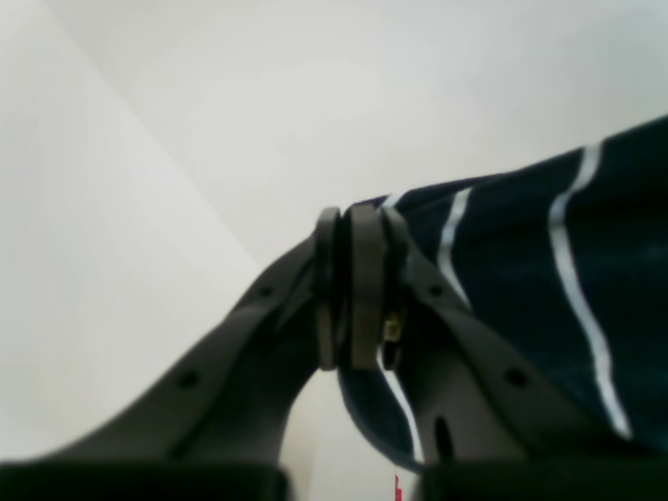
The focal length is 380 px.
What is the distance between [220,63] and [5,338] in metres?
0.403

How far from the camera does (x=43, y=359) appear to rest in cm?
44.2

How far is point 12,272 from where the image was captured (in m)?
0.426

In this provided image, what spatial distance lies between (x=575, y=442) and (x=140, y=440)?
6.0 centimetres

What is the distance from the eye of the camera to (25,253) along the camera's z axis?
0.434 metres

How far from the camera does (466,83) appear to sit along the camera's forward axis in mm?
463

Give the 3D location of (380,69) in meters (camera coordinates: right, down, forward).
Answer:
(0.059, -0.226, 0.470)

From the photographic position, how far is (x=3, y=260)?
42.2 cm

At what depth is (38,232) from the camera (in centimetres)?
44.5

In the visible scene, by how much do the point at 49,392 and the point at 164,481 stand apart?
1.719ft

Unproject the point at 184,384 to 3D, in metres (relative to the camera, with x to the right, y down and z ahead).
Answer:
(-0.025, 0.022, 0.064)

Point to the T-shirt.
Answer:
(634, 278)

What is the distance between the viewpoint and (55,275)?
1.488ft

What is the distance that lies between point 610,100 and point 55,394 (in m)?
0.749

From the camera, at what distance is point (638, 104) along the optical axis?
1.453 feet
